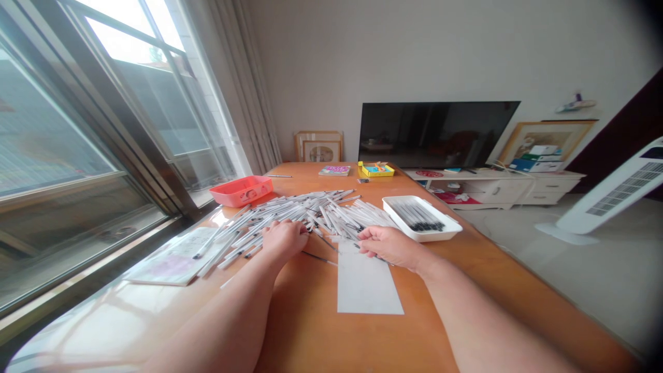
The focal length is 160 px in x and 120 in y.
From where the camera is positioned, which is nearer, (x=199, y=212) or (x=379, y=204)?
(x=379, y=204)

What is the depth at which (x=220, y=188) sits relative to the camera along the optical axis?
0.643m

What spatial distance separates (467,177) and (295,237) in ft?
6.466

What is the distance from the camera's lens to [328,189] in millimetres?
736

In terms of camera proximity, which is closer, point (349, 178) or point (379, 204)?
point (379, 204)

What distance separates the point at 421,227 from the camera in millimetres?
437

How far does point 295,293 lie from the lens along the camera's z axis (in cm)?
29.0

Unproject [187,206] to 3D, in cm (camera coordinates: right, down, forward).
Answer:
(-81.3, 11.3, 92.6)

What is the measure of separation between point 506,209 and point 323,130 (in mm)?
2286

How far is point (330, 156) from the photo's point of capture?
1.707 metres

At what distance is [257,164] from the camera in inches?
48.70

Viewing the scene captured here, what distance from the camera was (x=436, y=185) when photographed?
1906 millimetres

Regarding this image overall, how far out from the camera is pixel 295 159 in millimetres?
1771

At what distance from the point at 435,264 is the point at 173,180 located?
1.147 meters

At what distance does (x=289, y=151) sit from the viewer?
1781 millimetres

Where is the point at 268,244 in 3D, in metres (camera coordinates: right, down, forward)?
(-0.125, 0.137, 0.321)

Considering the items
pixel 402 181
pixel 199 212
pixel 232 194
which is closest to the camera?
pixel 232 194

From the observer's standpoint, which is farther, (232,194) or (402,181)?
(402,181)

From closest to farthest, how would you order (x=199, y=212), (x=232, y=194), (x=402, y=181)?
(x=232, y=194) < (x=402, y=181) < (x=199, y=212)

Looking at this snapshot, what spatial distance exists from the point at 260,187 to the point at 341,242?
433mm

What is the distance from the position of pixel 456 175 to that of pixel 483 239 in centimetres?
159.8

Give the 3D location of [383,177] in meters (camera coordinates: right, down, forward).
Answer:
(0.266, -0.095, 0.870)

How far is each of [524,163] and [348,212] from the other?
246.9 centimetres
